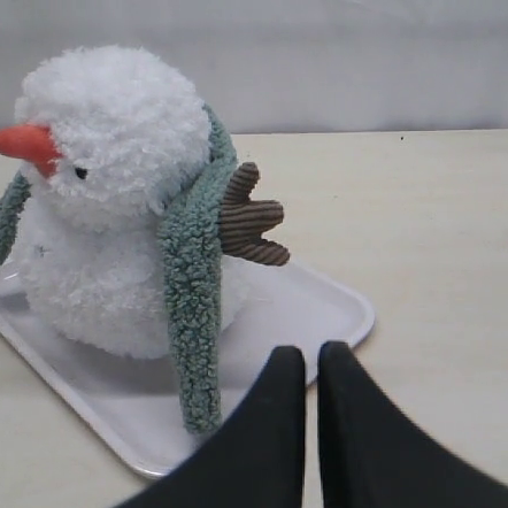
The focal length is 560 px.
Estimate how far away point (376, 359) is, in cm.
38.1
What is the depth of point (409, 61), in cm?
66.6
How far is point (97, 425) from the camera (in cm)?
33.0
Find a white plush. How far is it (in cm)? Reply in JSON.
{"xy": [127, 121], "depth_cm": 27.7}
